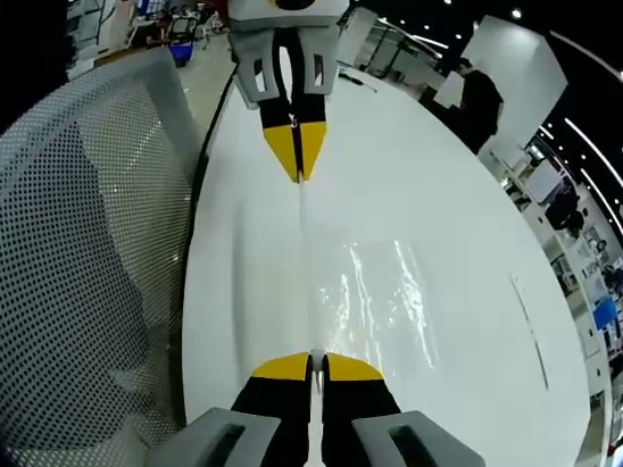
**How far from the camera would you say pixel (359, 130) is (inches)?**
~20.6 inches

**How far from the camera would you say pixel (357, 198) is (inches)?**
~13.4 inches

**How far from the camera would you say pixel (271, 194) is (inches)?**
~11.1 inches

